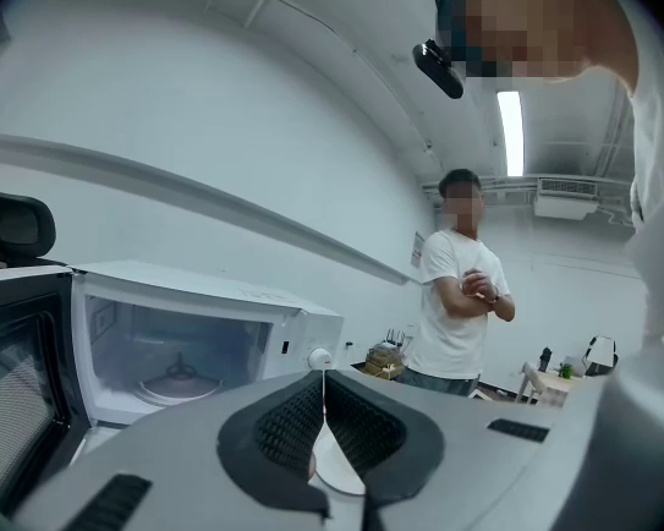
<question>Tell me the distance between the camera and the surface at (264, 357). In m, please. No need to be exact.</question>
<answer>0.3 m.</answer>
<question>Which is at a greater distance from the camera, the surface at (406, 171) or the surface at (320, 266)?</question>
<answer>The surface at (406, 171).</answer>
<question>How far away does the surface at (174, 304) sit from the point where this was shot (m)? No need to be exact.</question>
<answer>0.2 m.</answer>
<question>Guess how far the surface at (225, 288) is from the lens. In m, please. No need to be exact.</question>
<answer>0.3 m.</answer>
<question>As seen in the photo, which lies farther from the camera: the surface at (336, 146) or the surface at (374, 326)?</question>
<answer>The surface at (374, 326).</answer>
